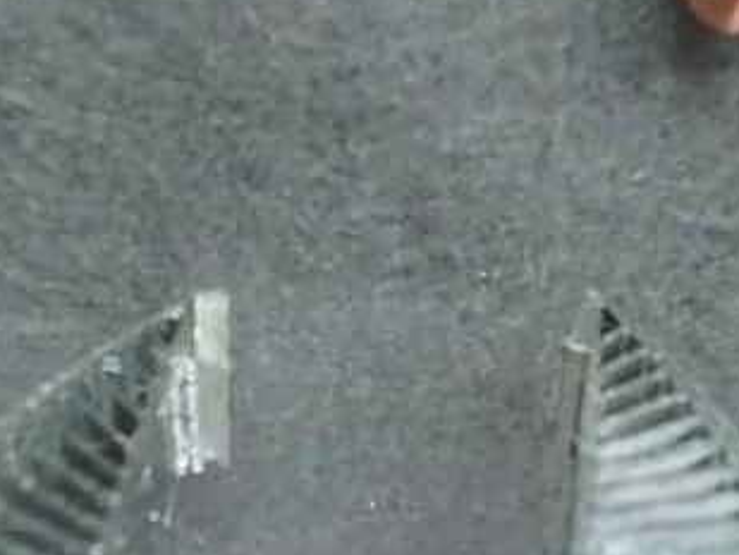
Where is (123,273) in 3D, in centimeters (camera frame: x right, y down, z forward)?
(-2.7, 0.0, 11.9)

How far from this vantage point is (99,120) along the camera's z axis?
11.3cm

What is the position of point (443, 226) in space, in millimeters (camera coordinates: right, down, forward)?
(8, -6, 121)

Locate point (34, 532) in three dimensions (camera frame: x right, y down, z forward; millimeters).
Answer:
(-28, 21, 91)

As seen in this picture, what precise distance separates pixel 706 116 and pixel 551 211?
20mm

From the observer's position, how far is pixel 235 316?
0.12m

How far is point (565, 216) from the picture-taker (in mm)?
122

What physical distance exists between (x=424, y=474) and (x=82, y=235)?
0.05 metres

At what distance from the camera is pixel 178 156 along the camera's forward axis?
115 millimetres

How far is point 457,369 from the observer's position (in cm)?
12.7

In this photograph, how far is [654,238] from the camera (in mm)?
124

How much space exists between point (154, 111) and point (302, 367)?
1.33 inches

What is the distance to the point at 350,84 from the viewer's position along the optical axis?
11.5 cm

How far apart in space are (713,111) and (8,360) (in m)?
0.08

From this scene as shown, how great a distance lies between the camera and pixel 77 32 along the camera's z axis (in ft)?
0.36

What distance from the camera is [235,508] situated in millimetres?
129

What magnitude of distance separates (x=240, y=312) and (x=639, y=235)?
0.05 meters
